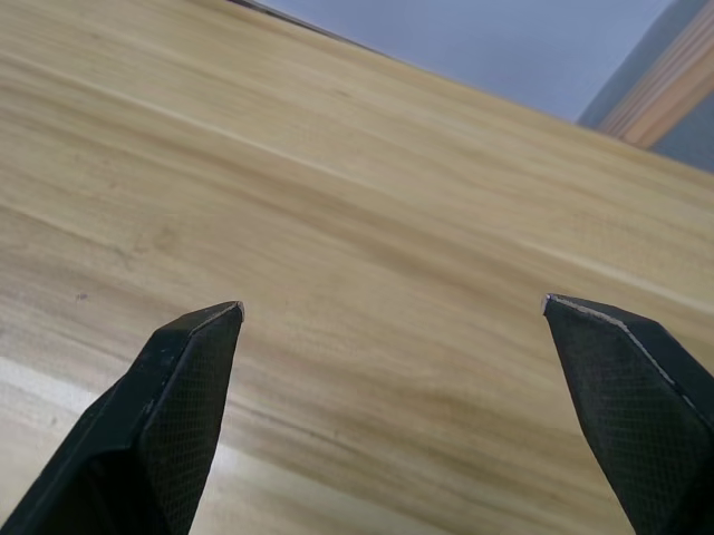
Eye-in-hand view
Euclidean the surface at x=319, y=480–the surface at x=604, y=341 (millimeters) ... 127
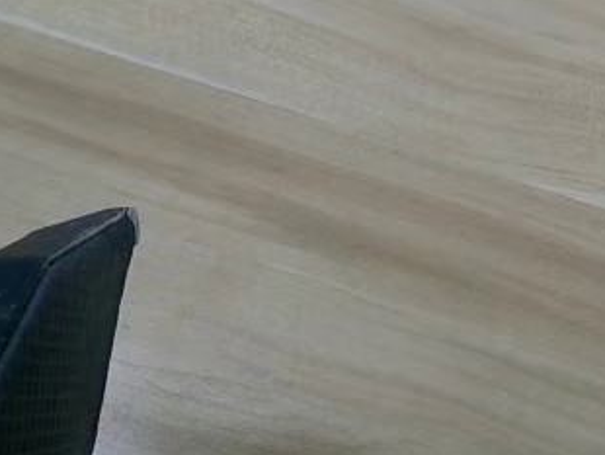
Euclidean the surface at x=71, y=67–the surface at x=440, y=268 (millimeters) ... 125
